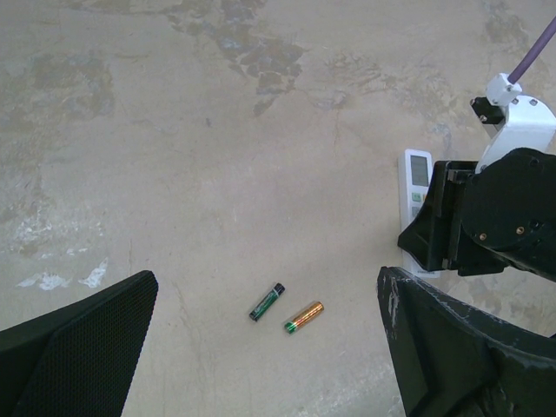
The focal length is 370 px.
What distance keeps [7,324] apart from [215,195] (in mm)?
210

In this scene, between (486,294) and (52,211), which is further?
(486,294)

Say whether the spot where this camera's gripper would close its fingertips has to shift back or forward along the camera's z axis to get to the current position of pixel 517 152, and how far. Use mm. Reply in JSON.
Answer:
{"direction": "forward", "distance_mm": 58}

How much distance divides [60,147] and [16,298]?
0.145m

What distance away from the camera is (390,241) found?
41.6cm

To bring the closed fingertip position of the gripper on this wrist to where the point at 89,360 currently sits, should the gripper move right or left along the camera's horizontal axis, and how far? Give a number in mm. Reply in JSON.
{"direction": "left", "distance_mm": 44}

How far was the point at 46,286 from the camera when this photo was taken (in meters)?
0.335

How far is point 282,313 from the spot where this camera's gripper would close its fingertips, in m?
0.235

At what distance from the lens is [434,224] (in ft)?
1.065

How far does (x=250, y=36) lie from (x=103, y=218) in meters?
0.272

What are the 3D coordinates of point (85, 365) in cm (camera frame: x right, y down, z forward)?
(-4.7, 3.8, 9.1)

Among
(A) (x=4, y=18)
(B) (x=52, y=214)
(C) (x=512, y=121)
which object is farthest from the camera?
(A) (x=4, y=18)

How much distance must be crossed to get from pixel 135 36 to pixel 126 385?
1.346ft

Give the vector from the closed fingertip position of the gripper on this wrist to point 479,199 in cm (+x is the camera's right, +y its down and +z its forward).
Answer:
(12.3, -3.1, 7.0)

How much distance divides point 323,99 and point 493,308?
31.7 centimetres

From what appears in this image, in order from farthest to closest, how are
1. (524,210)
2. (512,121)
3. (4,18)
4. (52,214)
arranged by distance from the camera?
(4,18)
(52,214)
(512,121)
(524,210)

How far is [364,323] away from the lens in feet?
1.258

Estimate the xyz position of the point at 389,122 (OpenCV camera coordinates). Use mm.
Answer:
(139, -106, 461)

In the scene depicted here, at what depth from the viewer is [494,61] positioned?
0.532m

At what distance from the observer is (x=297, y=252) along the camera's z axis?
0.390 m

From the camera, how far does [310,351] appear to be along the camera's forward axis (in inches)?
14.37

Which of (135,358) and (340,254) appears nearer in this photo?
(135,358)

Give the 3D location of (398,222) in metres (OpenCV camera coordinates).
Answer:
(0.139, 0.017, 0.425)

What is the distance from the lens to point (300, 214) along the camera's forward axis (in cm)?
40.3

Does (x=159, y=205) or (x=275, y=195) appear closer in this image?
(x=159, y=205)

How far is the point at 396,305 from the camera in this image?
12.7 cm

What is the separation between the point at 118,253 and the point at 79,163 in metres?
0.098
